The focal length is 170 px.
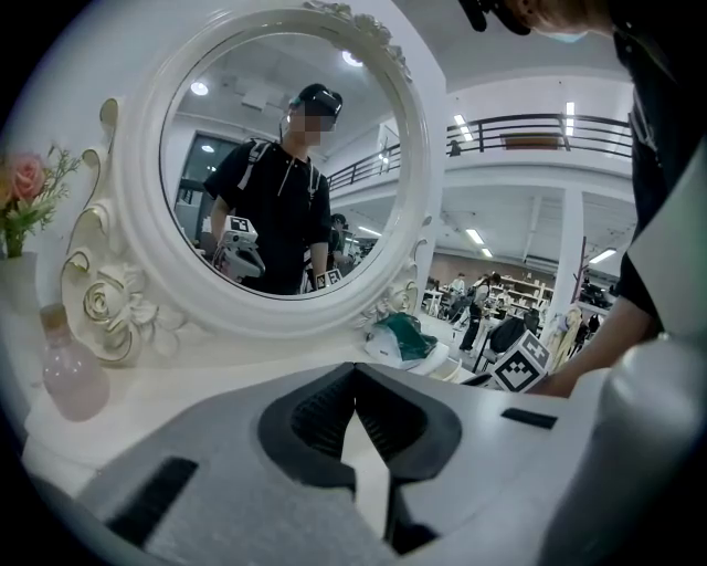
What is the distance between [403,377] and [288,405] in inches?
2.39

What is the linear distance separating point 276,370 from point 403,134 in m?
0.577

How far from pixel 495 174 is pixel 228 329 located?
292.4 centimetres

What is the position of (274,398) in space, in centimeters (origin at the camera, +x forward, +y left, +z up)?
(5.8, 3.3, -4.9)

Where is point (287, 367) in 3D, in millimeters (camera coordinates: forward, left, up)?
(235, 103, -134)

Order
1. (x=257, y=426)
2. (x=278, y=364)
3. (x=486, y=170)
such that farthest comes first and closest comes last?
1. (x=486, y=170)
2. (x=278, y=364)
3. (x=257, y=426)

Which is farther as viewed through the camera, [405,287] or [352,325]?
[405,287]

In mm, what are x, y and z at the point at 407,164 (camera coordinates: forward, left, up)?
(360, -135, 296)

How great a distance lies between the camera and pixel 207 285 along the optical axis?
0.153 m

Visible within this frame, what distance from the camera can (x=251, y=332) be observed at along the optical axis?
0.638 ft

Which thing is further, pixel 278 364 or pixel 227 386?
pixel 278 364

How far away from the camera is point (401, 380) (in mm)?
79

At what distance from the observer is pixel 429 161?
1.132 feet

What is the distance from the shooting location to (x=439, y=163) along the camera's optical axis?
45.6 centimetres

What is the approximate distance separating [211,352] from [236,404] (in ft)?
0.637

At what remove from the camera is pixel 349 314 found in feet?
0.956

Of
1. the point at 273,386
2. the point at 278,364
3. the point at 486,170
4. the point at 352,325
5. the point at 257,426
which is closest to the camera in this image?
the point at 257,426

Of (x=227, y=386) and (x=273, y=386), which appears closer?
(x=273, y=386)

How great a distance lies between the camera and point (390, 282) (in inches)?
13.63

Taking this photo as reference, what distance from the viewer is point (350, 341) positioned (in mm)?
328

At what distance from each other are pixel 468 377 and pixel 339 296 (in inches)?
18.68

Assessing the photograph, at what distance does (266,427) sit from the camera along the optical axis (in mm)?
42

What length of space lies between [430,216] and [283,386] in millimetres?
438
